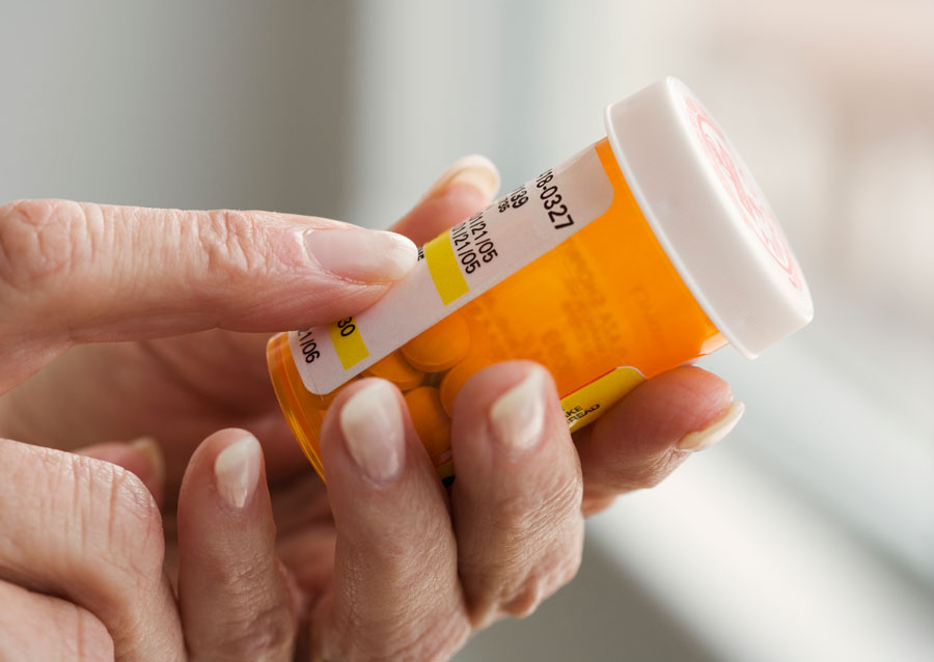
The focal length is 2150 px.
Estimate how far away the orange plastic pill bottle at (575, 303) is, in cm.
28.5
